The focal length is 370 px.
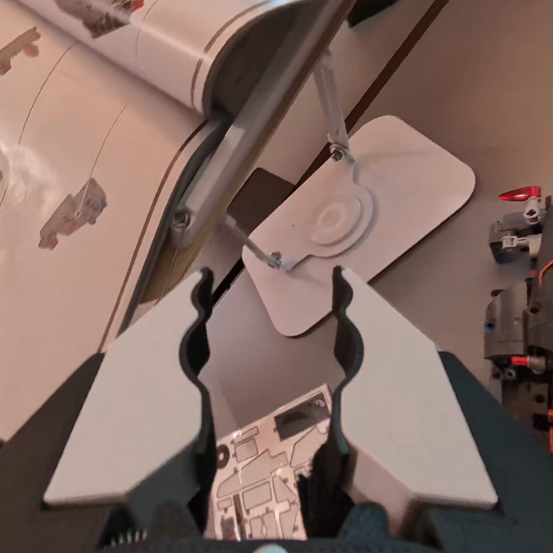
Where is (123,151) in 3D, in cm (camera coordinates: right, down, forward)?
(-8.6, -6.9, 21.8)

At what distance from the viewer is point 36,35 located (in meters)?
0.23

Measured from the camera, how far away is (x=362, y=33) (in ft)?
1.71

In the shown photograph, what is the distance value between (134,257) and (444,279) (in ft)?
0.77

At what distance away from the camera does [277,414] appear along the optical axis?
339 millimetres

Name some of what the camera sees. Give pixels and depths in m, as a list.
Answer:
- sticker sheet (261, 472): 0.322 m
- instruction booklet (29, 163): 0.225 m

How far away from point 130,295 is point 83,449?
16.5 cm

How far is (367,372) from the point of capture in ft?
0.28

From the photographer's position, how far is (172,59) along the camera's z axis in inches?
7.60

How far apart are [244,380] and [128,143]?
9.90 inches

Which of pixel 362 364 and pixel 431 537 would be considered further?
pixel 362 364

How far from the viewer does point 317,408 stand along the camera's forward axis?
1.042 feet

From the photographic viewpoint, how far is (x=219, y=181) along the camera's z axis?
23.8 cm

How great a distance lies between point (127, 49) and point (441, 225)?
26.0 centimetres

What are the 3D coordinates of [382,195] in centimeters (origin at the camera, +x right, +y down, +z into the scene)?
(10.4, -7.6, 37.5)

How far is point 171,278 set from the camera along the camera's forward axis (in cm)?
25.3
